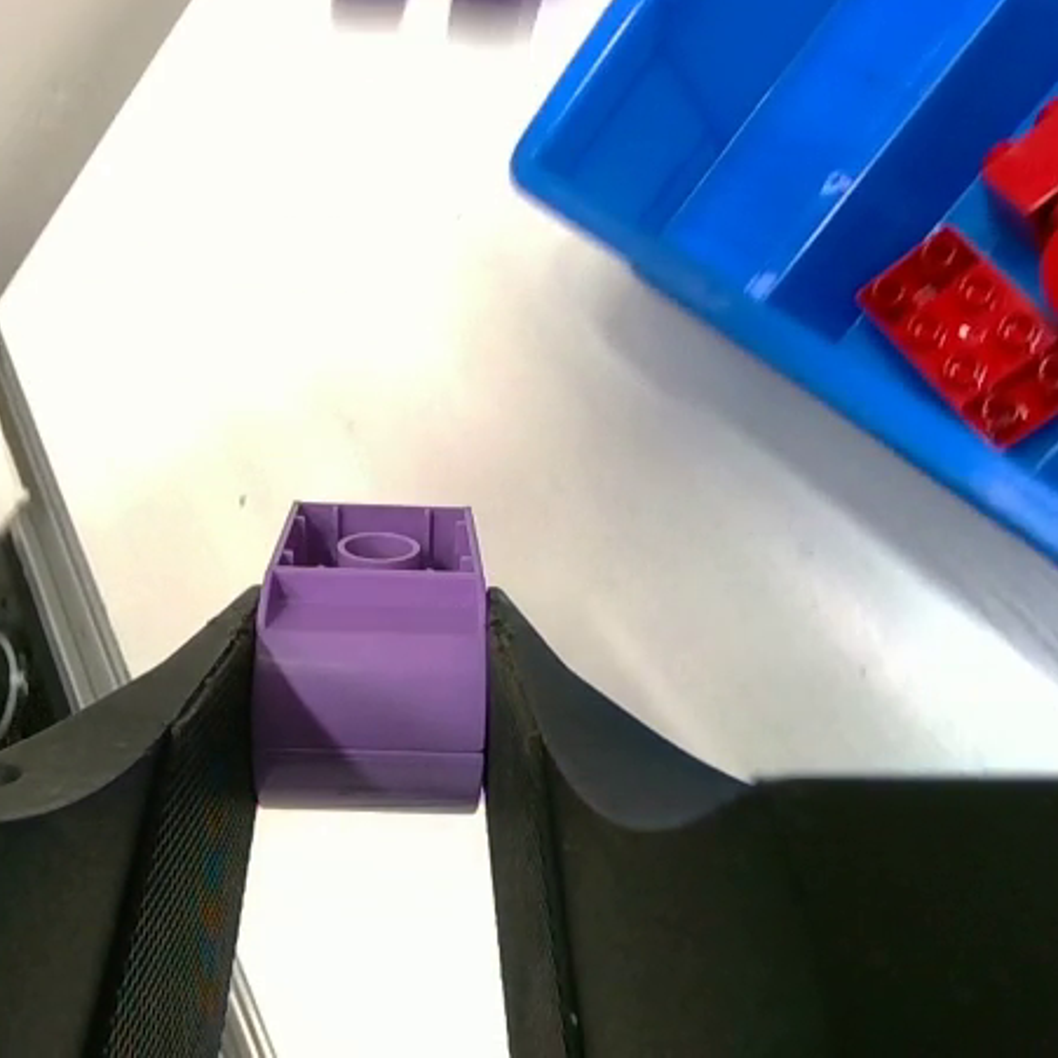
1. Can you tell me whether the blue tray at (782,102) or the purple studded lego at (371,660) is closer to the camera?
the purple studded lego
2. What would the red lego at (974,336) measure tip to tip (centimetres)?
about 6.2cm
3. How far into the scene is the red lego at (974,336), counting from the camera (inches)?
about 10.0in
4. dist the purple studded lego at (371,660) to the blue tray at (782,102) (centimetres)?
about 29.3cm
